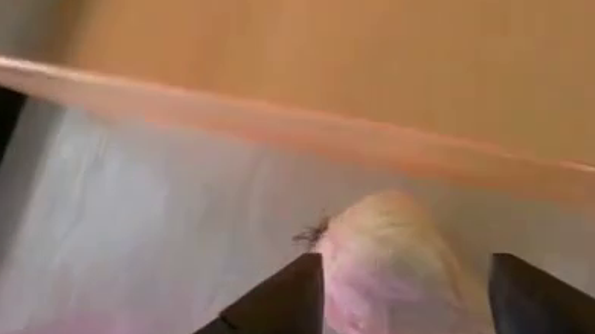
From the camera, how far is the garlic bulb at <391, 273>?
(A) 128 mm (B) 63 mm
(A) 128 mm
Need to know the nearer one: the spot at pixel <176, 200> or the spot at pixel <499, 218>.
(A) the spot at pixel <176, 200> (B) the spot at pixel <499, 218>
(B) the spot at pixel <499, 218>
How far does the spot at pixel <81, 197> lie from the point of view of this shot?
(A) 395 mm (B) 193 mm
(B) 193 mm
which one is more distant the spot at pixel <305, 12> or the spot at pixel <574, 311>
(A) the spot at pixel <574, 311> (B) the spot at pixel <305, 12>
(B) the spot at pixel <305, 12>
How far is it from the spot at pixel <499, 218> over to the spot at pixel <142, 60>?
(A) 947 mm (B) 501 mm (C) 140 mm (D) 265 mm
(C) 140 mm
